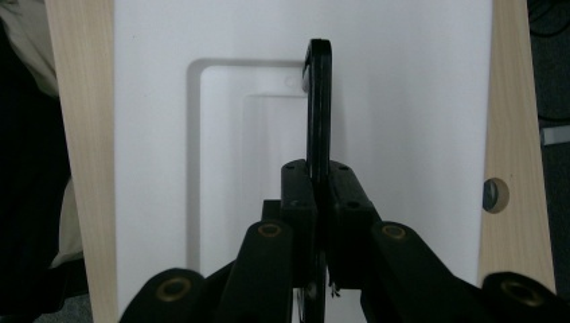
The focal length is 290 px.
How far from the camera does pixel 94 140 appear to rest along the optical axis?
12.35 inches

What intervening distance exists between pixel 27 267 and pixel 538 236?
2.305 ft

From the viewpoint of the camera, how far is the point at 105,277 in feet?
1.040

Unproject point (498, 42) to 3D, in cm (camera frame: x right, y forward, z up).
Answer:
(29.9, 40.6, 16.6)

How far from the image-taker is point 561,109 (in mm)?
1139

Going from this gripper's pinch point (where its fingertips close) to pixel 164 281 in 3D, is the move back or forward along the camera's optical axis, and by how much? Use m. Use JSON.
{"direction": "back", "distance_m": 0.057}

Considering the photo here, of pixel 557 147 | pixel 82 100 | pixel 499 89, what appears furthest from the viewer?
pixel 557 147

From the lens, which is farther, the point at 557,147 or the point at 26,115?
the point at 557,147

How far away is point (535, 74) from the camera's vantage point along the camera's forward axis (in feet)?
3.646

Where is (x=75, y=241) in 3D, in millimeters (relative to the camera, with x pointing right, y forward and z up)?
(-277, 385, -107)

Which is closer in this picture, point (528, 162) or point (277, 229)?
point (277, 229)

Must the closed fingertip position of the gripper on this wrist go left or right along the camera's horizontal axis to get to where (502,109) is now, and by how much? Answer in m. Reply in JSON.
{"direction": "right", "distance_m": 0.297}

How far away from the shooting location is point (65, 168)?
14.70 inches

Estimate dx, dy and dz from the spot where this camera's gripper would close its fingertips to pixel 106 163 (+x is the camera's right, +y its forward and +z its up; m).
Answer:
(-0.202, 0.204, 0.004)

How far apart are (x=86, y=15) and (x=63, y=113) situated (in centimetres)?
10.8

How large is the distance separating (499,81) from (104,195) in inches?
20.76

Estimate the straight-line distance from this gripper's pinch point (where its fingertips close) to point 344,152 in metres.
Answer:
0.067

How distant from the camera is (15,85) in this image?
1.140 ft

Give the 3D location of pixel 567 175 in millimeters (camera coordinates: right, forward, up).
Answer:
(1119, 1148, -57)

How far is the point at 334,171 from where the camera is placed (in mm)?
99

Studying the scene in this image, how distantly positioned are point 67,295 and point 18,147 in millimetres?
265

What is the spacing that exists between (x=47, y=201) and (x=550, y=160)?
154.7cm

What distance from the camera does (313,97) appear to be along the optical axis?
8.8 cm

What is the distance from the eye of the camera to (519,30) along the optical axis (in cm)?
41.2

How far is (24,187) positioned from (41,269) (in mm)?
121

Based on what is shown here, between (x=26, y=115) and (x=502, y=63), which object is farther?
(x=502, y=63)

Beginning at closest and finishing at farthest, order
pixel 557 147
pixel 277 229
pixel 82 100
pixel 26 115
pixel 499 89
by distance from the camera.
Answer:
pixel 277 229, pixel 82 100, pixel 26 115, pixel 499 89, pixel 557 147
